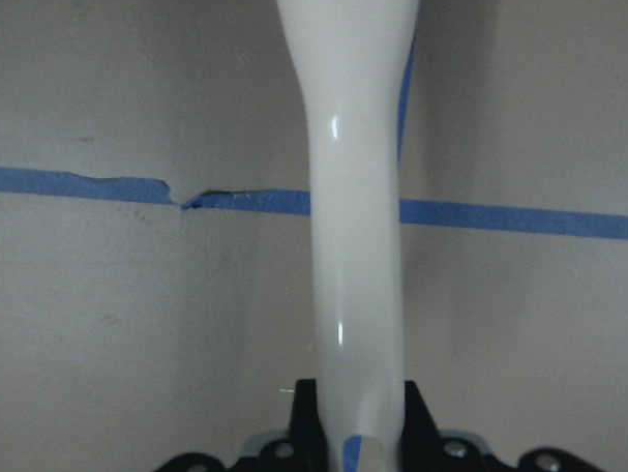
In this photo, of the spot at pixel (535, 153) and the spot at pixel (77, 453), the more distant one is the spot at pixel (77, 453).
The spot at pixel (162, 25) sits 6.6 in from the camera.
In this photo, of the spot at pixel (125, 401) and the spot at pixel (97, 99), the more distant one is the spot at pixel (125, 401).
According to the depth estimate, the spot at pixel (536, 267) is 7.7 in from the camera.
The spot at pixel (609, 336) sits 8.1 in from the camera.
